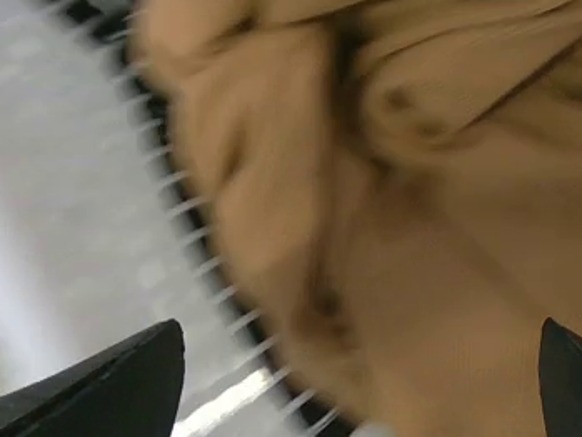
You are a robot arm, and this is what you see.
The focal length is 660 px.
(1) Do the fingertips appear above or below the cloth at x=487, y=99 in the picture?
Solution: below
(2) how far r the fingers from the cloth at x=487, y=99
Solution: 6.6 centimetres
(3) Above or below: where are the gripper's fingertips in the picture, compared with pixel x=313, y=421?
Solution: above
